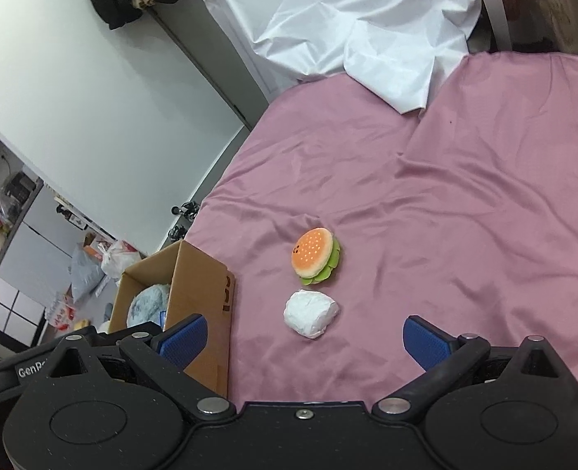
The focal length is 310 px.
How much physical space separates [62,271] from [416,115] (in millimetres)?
2575

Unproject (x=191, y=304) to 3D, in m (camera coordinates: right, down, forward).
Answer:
(-0.106, 0.074, 0.316)

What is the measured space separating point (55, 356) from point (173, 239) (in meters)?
1.312

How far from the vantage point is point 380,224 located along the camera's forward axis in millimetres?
312

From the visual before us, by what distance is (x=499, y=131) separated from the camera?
0.919 feet

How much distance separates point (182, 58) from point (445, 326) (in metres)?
1.646

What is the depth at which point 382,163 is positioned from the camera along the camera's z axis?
0.362 metres

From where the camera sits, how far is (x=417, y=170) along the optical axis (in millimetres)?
320

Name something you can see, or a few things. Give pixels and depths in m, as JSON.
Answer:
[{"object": "pink sheet", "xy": [482, 202], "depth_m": 0.254}]

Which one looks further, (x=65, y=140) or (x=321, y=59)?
(x=65, y=140)

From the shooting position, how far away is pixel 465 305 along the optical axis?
210 millimetres

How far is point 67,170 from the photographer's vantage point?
3.457 feet

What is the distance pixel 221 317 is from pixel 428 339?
0.283 m

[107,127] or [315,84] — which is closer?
[315,84]

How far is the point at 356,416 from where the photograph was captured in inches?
2.09

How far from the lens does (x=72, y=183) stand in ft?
3.551

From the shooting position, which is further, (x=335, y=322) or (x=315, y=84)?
(x=315, y=84)

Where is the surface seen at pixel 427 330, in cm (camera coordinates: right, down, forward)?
(5.2, 3.6, 10.4)
